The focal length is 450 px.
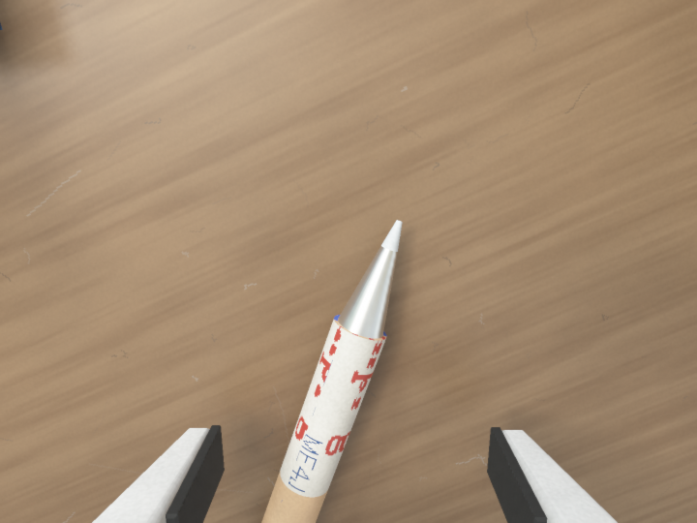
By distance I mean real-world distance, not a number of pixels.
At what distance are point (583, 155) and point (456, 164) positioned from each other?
0.030 meters

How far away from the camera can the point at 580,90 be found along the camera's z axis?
0.105m

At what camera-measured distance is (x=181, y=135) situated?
0.347 feet

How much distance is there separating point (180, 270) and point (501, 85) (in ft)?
0.292

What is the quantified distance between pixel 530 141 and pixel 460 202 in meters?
0.022

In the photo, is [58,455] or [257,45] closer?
[257,45]

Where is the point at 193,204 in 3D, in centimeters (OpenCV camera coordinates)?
(-3.8, -1.4, 10.9)

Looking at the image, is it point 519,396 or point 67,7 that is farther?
point 519,396

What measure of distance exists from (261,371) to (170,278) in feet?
0.110

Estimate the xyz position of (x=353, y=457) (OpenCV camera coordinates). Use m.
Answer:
(0.001, 0.054, 0.125)

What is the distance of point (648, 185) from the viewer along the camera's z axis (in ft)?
0.360

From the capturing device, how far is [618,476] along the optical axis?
128mm

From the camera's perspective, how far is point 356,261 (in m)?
0.113

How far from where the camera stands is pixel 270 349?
11.8 centimetres

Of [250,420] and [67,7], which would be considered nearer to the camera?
[67,7]

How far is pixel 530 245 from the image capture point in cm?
11.3

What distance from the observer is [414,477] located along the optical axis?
0.416 ft
